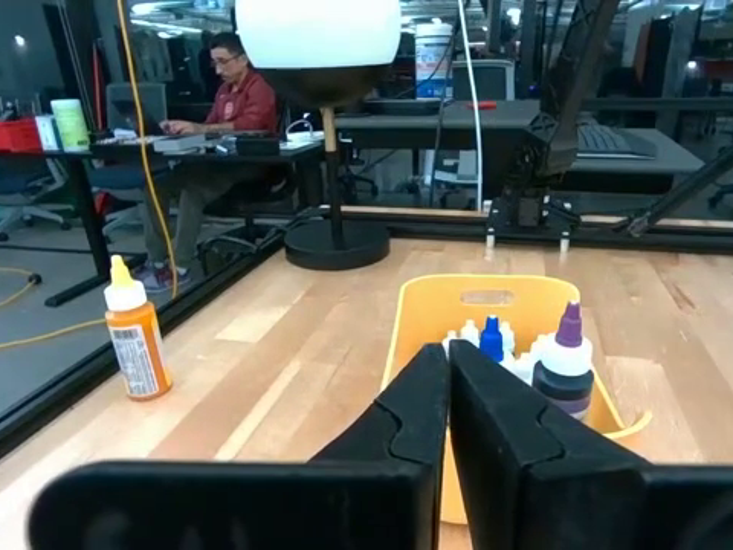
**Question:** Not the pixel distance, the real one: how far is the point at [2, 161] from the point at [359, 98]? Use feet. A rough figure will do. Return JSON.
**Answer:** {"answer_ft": 7}

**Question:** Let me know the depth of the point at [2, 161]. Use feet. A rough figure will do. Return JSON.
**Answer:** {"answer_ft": 7}

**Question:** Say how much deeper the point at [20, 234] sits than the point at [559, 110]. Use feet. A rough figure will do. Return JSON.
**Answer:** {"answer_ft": 9}

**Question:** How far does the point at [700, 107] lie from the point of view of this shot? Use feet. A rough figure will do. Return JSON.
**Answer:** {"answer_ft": 10}

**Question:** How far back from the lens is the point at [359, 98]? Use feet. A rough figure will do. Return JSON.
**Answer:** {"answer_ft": 2}

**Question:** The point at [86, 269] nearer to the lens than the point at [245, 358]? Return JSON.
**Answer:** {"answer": false}

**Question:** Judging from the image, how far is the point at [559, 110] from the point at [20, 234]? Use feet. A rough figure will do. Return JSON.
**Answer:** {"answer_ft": 13}

